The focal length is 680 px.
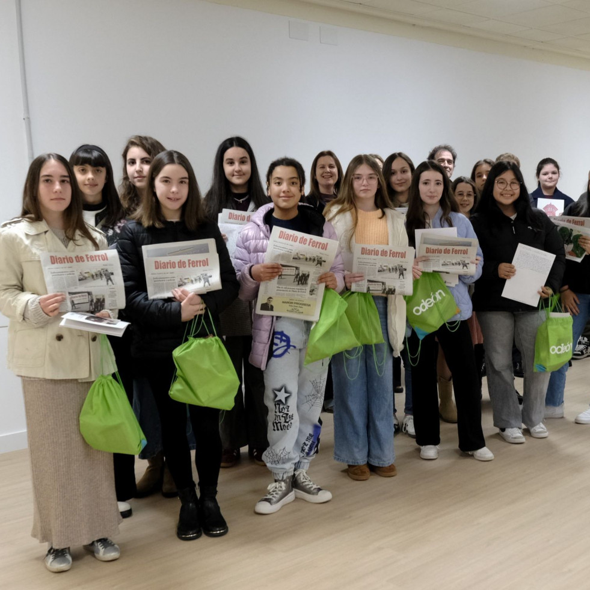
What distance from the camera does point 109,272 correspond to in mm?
2562

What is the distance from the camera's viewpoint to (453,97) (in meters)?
6.79

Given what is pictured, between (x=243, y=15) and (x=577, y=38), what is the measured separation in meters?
4.16

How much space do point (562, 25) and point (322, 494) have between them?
5.66 m

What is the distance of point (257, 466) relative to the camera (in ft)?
12.3

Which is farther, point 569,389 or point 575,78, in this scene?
point 575,78

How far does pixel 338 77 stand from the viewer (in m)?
5.75

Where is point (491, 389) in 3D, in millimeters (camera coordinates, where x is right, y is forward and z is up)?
(1159, 4031, -556)

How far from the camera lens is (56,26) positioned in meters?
4.13

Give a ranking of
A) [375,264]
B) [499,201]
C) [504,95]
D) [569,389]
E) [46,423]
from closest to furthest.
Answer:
1. [46,423]
2. [375,264]
3. [499,201]
4. [569,389]
5. [504,95]

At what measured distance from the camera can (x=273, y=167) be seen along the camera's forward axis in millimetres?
3076

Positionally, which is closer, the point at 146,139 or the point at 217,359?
the point at 217,359

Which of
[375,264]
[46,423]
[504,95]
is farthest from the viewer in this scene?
[504,95]

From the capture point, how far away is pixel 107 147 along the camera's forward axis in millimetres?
4395

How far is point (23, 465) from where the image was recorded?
3.88m

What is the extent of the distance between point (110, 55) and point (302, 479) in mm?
2928

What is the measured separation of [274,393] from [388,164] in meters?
1.76

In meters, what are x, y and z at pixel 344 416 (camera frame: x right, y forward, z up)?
(0.25, 3.44, -0.61)

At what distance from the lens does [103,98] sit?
4.37m

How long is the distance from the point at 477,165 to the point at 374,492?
103 inches

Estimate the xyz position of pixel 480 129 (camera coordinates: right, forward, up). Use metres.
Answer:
(1.94, 7.13, 1.73)

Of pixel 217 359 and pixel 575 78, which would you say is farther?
pixel 575 78

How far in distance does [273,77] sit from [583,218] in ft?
8.33
